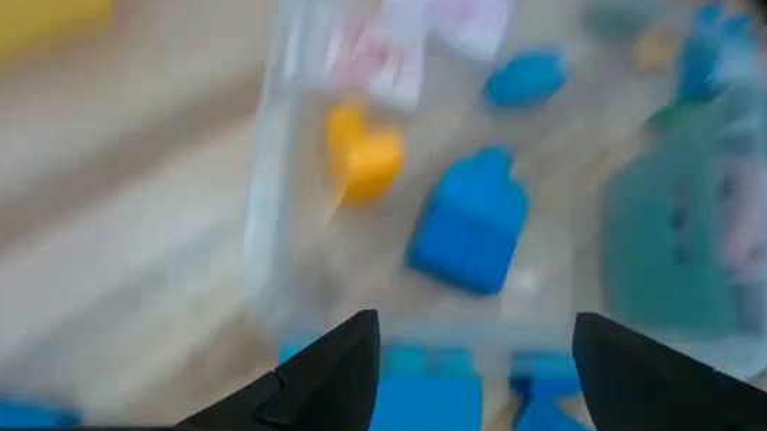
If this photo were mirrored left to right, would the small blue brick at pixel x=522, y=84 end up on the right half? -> no
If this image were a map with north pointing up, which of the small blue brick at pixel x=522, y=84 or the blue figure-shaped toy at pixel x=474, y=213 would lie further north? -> the small blue brick
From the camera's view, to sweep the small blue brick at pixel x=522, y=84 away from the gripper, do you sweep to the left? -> no
